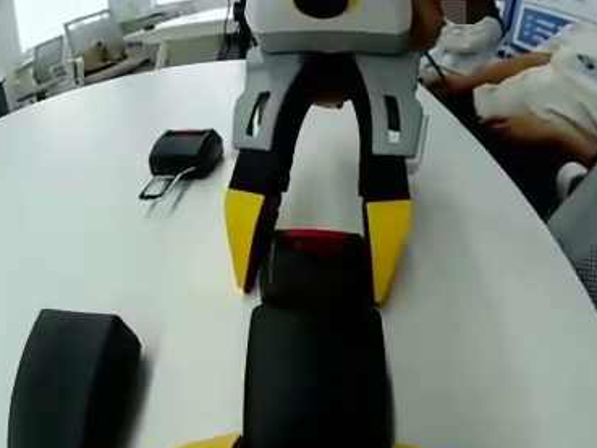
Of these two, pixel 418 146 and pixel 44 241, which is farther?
pixel 44 241

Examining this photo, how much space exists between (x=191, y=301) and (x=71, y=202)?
159 millimetres

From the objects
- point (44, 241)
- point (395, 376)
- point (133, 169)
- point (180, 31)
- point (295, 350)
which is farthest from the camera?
point (180, 31)

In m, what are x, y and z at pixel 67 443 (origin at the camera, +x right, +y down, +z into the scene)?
(-0.083, 0.071, 0.081)

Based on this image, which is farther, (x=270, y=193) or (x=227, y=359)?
(x=270, y=193)

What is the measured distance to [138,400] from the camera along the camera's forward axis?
0.118 m

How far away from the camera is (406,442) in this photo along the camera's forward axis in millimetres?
108

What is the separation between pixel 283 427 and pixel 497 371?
0.357ft

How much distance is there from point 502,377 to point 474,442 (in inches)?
1.48

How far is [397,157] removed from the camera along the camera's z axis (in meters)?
0.160

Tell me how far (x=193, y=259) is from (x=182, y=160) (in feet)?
0.315

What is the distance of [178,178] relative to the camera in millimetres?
241

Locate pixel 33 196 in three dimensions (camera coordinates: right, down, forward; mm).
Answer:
(-242, -38, 248)

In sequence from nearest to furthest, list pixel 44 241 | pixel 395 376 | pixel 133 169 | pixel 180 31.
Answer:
pixel 395 376 < pixel 44 241 < pixel 133 169 < pixel 180 31

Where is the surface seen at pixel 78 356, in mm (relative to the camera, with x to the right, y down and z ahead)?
(-85, 46, 104)

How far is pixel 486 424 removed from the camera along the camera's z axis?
11.1 cm

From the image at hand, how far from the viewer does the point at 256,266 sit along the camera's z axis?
171mm

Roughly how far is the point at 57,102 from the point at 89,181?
434mm

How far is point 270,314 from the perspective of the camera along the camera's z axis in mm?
121

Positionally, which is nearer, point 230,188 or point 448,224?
point 230,188

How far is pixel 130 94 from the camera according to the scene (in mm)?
466

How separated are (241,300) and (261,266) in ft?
0.065

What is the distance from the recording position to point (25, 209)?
231 mm
